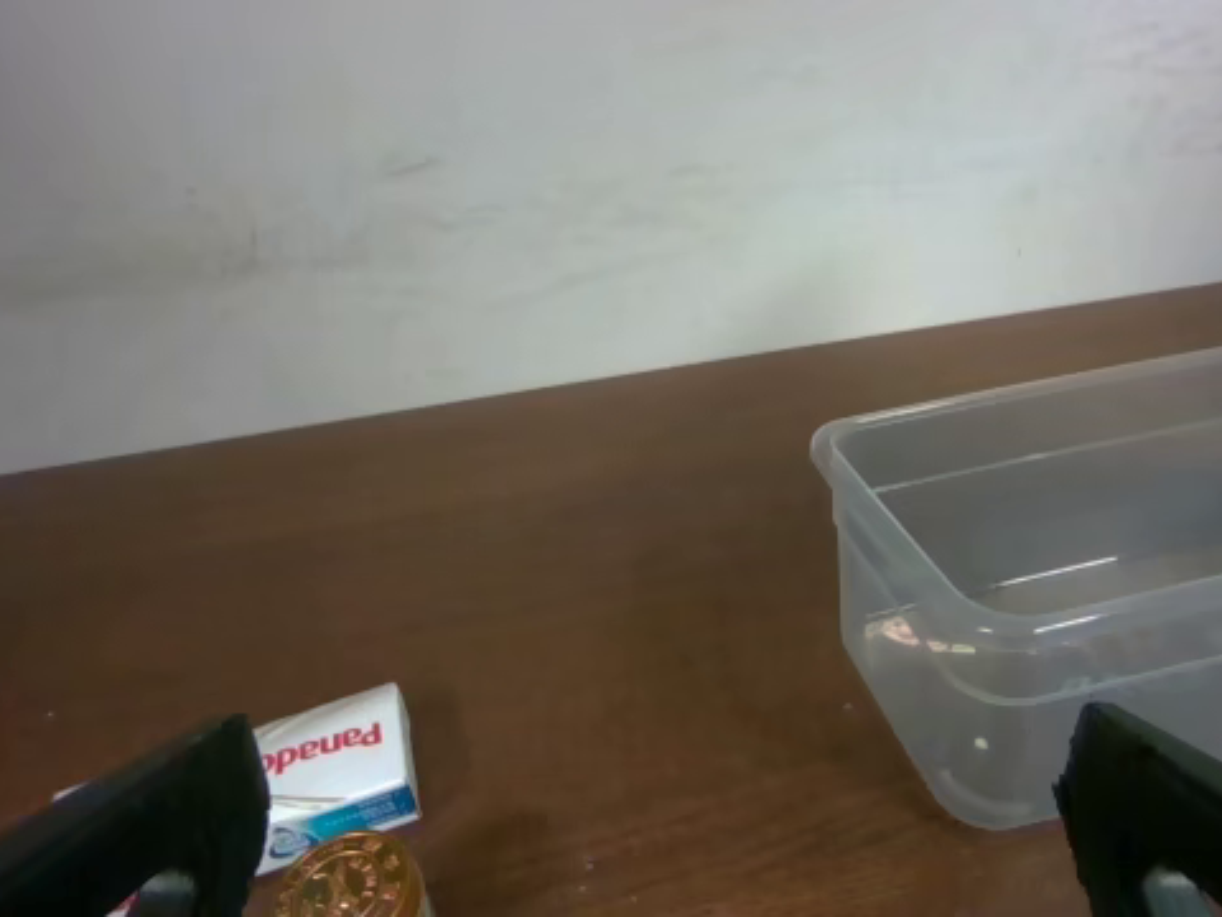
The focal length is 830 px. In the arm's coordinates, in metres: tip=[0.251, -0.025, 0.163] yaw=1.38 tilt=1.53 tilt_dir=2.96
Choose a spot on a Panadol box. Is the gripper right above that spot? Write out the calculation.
Panadol box: at (327, 762)
Spot straight below the gripper: below the image
Gap right in the image ≈ -0.133 m
Gap up in the image ≈ 0.133 m
Image right, in the arm's axes = (cos(yaw), sin(yaw)) = (cos(1.38), sin(1.38)) = (0.190, 0.982)
Image up, in the arm's axes = (-sin(yaw), cos(yaw)) = (-0.982, 0.190)
Move = gap right × image right + gap up × image up = -0.133 × (0.190, 0.982) + 0.133 × (-0.982, 0.190) = (-0.156, -0.105) m
New position = tip + move = (0.251, -0.025) + (-0.156, -0.105) = (0.095, -0.130) m
Distance to move = √((-0.156)² + (-0.105)²) = 0.188 m
Lined up (within 0.02 m)? 0.188 ≥ 0.02, so no
